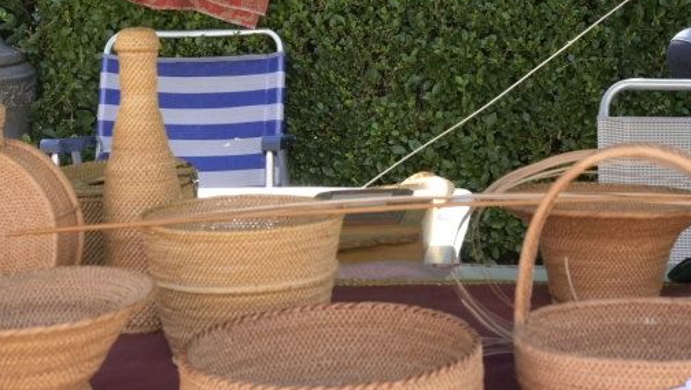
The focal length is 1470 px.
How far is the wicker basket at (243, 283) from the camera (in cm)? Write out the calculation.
Edge pixels: (147, 273), (337, 273)
Real size ≈ 28.0 cm
Size in the image = 337 - 147 = 190 px
Distance from the camera = focal length × real size / size in the image = 1470 × 28.0 / 190 = 216.6 cm
